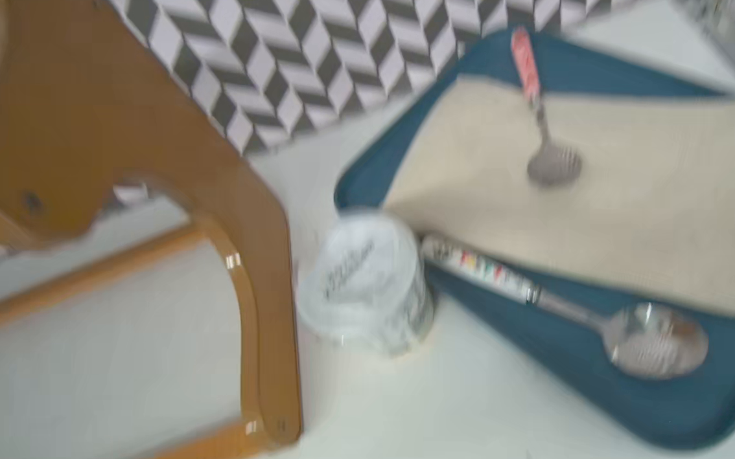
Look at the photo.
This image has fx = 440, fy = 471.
Prompt: Estimate the real-world distance between the beige cloth seen at (630, 201) and the red-handled spoon seen at (552, 160). Measure in m.
Response: 0.057

Prompt: Estimate the real-world distance between the white cup seen at (360, 288) and the dark blue tray seen at (699, 408). Measure in m.
Response: 0.179

Prompt: Estimate the real-world distance between the spot at pixel (161, 83) and the spot at pixel (693, 166). Measure in m.
Response: 0.310

Prompt: Estimate the real-world distance between the spot at pixel (602, 380) and the spot at pixel (345, 52). Measure in m.
Response: 0.351

Prompt: Estimate the real-world distance between the spot at pixel (634, 329) and the spot at pixel (728, 260). Measure in m.
Response: 0.062

Prompt: Determine whether the beige cloth seen at (630, 201) is positioned at a distance of less than 0.59 m from the camera.
Response: yes

Prompt: depth of the dark blue tray seen at (699, 408)
Measure in m.
Response: 0.175

Prompt: Please tell me the depth of the spot at pixel (345, 52) as seen from the camera. Measure in m.
Response: 0.438

